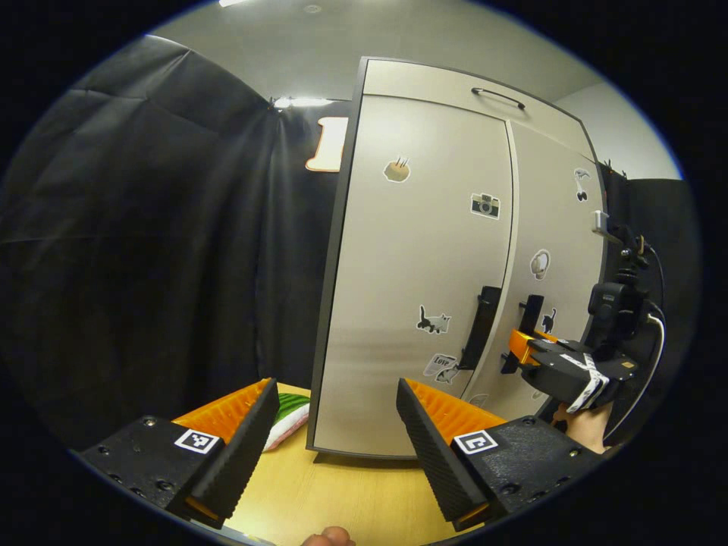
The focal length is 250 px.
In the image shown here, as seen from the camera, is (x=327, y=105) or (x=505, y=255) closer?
(x=505, y=255)

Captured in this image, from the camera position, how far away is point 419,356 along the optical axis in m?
0.341

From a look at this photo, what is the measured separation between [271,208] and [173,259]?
1.639 feet

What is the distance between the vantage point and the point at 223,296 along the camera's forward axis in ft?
2.361

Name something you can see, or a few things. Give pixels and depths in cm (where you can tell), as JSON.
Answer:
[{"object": "beige double-door shoe cabinet", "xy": [415, 265], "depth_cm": 32.4}, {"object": "thin handle", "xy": [497, 97]}, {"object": "green-and-white cushion", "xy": [290, 413], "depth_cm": 51.3}, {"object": "wooden table", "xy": [340, 492]}]

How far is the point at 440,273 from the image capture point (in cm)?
32.3

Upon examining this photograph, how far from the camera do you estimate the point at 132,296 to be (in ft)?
1.118

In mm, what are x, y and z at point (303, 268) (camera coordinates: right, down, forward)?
(-233, -19, 917)

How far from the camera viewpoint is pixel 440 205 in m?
0.312

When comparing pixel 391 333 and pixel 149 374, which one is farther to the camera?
pixel 149 374

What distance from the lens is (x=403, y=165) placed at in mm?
308

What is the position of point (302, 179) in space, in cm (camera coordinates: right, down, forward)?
(-23.2, -42.0, 86.6)

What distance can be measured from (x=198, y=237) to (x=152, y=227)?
174mm

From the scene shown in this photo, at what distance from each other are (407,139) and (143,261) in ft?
1.911

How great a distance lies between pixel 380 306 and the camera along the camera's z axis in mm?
332

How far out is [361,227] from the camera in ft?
1.048

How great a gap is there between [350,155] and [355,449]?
23.86 inches

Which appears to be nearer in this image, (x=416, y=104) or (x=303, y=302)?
(x=416, y=104)
